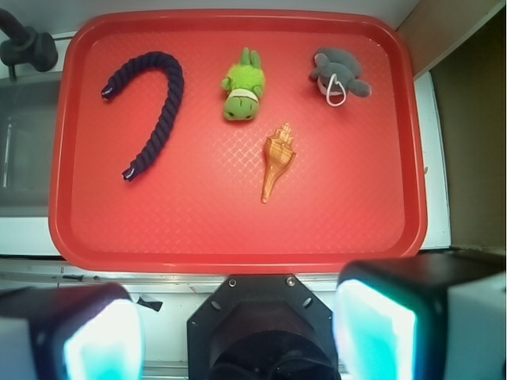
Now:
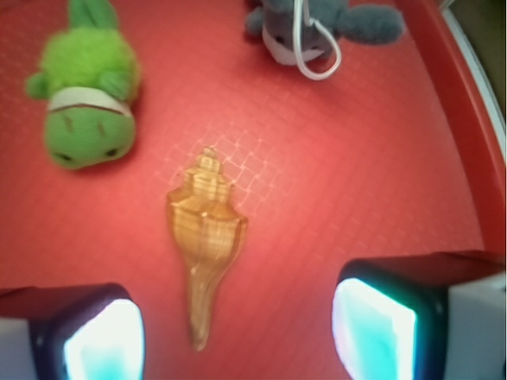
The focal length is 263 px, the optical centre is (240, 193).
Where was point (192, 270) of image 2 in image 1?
[271, 167]
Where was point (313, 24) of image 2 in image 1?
[338, 83]
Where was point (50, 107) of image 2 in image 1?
[232, 94]
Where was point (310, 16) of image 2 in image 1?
[337, 80]
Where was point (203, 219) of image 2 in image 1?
[282, 146]
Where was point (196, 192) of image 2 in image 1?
[280, 137]
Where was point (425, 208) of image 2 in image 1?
[374, 172]
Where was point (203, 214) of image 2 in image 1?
[282, 144]
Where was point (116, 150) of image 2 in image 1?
[250, 116]
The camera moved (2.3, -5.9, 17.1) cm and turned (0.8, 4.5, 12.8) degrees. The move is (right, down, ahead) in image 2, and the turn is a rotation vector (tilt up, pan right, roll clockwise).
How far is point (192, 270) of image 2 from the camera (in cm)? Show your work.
In image 1: (271, 167)
Lens distortion: small
With the camera's turn undone = (271, 167) rotated by (-0.8, -4.5, -12.8) degrees = (244, 167)
Shift in y = 167 - 270 = -103 px
Pixels from centre = 167 - 193 = -26 px
Depth = (focal length * move down - pixels from centre * move ahead) / shift = (263 * (-5.9) - (-26) * 17.1) / (-103) = (-1551.7 - (-444.6)) / (-103) = -1107.1 / (-103) = 10.7 cm
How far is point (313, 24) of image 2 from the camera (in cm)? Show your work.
In image 1: (338, 83)
Lens distortion: too large to triangulate
Estimated depth ≈ 10.1 cm
